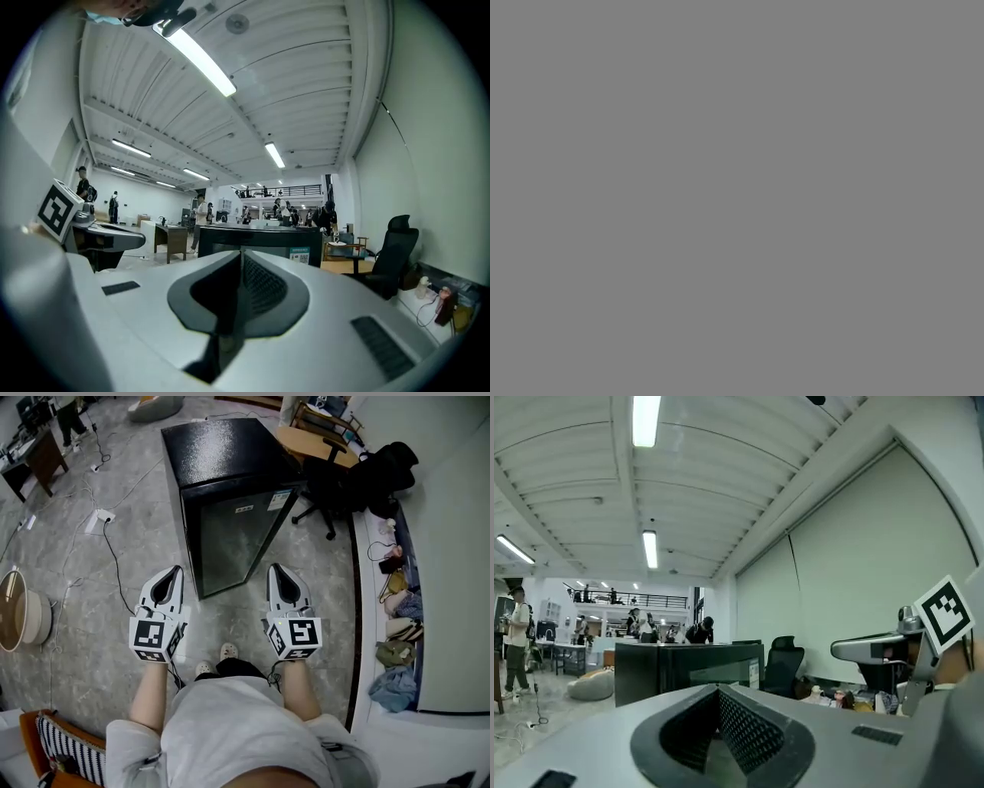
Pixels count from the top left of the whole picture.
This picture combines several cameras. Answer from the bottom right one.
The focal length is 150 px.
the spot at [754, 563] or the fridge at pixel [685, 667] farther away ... spot at [754, 563]
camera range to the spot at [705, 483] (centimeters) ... 169
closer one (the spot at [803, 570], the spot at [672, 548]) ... spot at [803, 570]
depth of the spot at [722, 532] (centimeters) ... 263
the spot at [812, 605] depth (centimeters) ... 174
